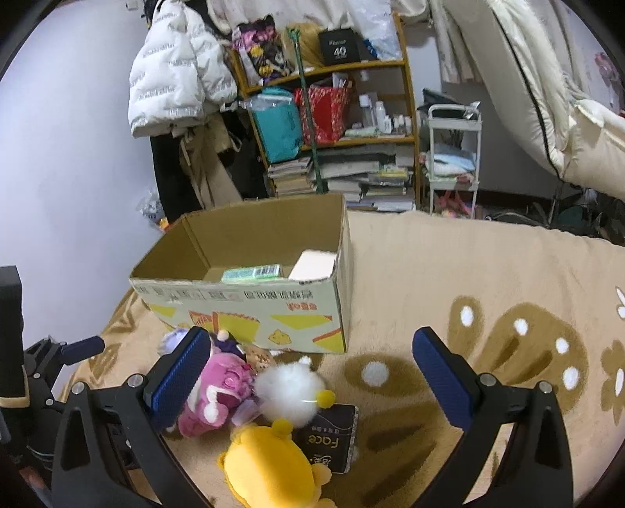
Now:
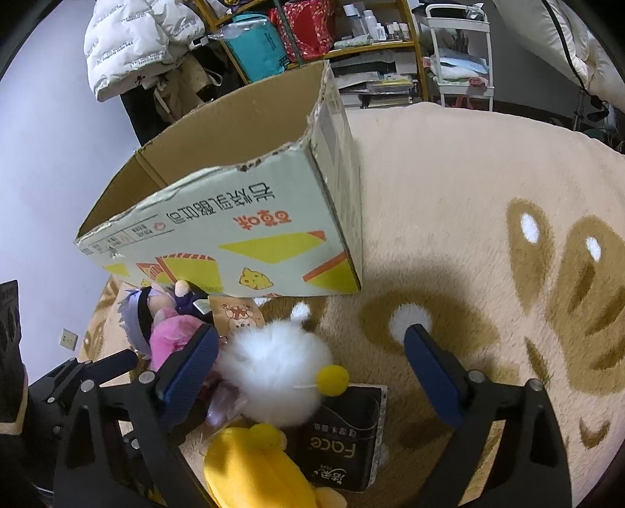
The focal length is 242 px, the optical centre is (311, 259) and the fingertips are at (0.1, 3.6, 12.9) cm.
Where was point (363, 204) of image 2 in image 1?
[353, 295]
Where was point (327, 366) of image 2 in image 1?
[323, 390]
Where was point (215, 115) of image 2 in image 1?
[256, 212]
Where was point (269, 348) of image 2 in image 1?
[290, 377]
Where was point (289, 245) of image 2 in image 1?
[310, 320]
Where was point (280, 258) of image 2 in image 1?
[303, 326]
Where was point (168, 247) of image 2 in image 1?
[228, 308]
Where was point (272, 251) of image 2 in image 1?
[299, 323]
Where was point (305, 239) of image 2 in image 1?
[320, 319]
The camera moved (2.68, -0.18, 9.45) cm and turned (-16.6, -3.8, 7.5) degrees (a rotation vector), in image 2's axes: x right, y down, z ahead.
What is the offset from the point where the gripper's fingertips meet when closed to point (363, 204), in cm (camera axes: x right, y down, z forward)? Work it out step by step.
Same point in image 1: (353, 295)
Lens distortion: too large to triangulate
Depth by eye ≈ 19.8 cm
Right of the camera = (x − centre x) × depth ÷ focal length = (363 − 311) × 19.8 ÷ 242 = 4.3 cm
Down from the camera = (y − centre y) × depth ÷ focal length = (204 − 259) × 19.8 ÷ 242 = -4.5 cm
From the fingertips = (right, down, depth) − fingertips = (4.3, -4.5, 19.8) − (0.1, 3.6, 12.9) = (4.2, -8.1, 6.9) cm
Between the fingers? no
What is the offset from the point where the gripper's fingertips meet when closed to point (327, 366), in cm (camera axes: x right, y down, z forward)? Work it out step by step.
Same point in image 1: (323, 390)
Lens distortion: too large to triangulate
Depth by eye ≈ 11.1 cm
Right of the camera ≈ 0.8 cm
Down from the camera ≈ 5.3 cm
From the fingertips = (right, down, depth) − fingertips = (0.8, 5.3, 11.1) − (0.1, 3.6, 12.9) = (0.7, 1.7, -1.8) cm
Between the fingers? maybe
